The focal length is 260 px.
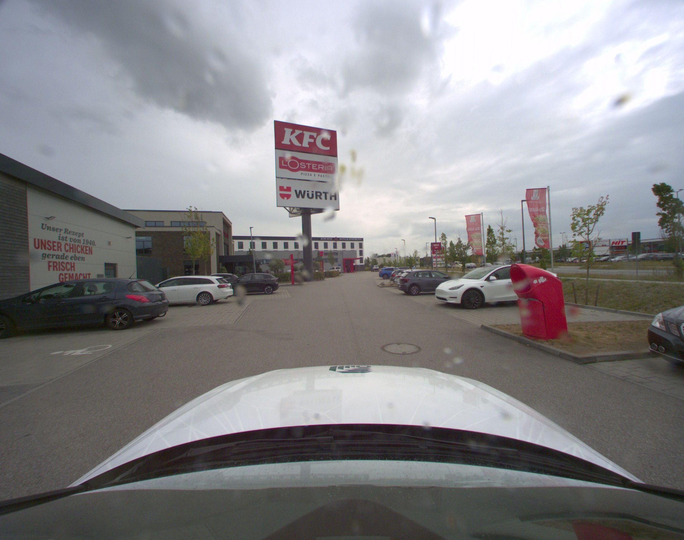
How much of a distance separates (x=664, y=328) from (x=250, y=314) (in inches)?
388

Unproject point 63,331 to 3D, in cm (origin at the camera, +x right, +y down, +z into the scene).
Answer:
(-800, 175, 722)

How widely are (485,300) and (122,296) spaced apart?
1173 cm

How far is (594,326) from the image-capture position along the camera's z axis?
589 cm

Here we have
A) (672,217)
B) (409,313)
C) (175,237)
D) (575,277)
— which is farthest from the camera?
(175,237)

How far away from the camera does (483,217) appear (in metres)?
24.1

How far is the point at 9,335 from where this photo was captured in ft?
22.1

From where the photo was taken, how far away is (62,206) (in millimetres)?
12726

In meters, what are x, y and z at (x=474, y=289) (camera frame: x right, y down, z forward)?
(4.75, 0.79, 9.53)

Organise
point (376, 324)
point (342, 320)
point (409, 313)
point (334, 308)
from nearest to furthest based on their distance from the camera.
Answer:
point (376, 324) → point (342, 320) → point (409, 313) → point (334, 308)

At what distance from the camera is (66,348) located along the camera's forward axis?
18.0ft

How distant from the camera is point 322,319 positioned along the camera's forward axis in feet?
26.6

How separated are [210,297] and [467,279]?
11.8 meters

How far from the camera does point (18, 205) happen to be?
10434 millimetres

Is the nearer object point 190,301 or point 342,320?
point 342,320

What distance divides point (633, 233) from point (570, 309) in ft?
54.6

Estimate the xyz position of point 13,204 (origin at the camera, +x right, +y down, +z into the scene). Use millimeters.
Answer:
(-13248, -2502, 10169)

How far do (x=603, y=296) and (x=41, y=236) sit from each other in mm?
28985

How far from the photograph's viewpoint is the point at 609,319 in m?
6.56

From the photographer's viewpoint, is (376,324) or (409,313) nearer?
(376,324)

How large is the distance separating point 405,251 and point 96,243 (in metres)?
38.4

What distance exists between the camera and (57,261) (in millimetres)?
12238

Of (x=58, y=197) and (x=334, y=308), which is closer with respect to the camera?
(x=334, y=308)
